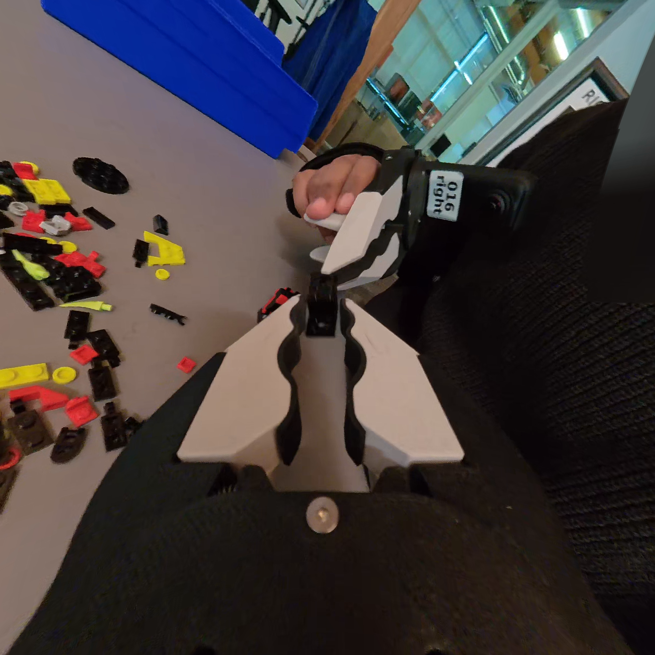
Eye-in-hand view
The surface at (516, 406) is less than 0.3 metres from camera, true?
Yes.
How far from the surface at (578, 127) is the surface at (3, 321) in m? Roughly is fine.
0.42 metres.
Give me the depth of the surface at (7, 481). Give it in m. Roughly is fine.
0.10 metres.
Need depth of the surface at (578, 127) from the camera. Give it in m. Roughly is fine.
0.24 metres.
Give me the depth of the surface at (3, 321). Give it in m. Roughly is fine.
0.13 metres.
